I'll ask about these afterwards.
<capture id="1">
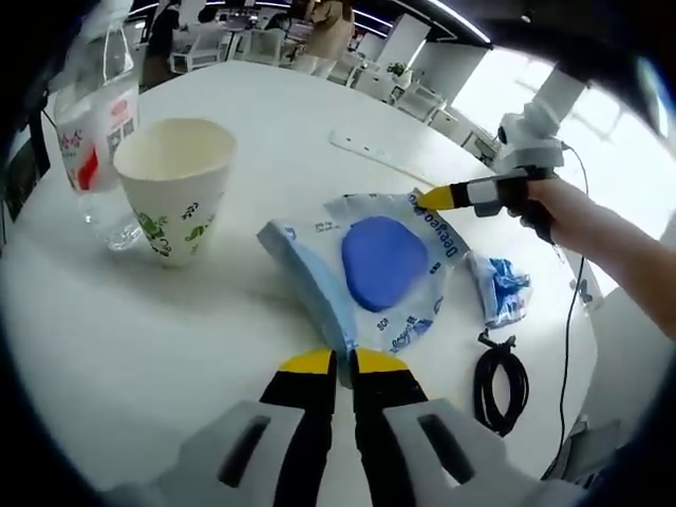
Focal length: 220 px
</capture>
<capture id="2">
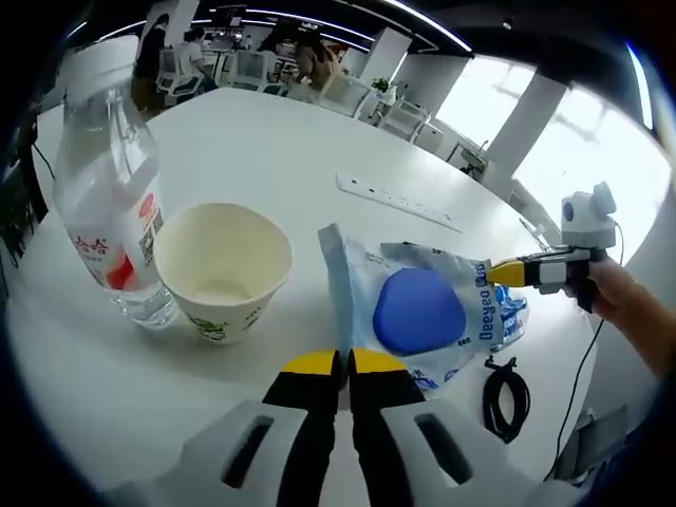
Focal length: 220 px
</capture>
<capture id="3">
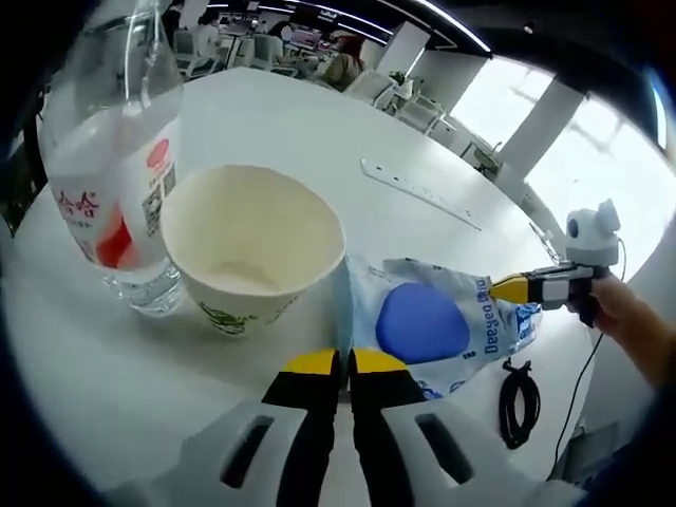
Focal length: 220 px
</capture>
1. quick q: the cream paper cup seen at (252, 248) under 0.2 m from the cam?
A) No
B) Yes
B
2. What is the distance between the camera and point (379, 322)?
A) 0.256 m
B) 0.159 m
B
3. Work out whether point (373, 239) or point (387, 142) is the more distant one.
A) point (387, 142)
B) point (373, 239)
A
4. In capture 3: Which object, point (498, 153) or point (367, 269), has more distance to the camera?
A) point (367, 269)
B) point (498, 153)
B
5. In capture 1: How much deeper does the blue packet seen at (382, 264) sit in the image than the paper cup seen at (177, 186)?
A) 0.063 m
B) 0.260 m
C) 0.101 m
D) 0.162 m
C
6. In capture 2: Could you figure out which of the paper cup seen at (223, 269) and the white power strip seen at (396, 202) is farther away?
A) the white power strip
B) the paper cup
A
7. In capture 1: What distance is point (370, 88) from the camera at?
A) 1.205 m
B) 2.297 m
B
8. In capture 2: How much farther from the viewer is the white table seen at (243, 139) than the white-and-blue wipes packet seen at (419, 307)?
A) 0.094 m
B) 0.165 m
B
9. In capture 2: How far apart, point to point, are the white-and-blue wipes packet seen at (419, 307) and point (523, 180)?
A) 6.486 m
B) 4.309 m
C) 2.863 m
C
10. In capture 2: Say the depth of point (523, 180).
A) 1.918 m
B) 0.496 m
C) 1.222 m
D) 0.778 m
A
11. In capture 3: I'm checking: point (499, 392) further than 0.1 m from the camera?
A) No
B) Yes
B
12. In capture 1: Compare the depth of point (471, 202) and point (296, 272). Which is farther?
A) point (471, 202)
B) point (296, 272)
A
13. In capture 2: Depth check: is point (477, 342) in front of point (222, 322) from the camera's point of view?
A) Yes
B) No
B
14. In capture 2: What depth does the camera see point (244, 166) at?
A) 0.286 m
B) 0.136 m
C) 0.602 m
A
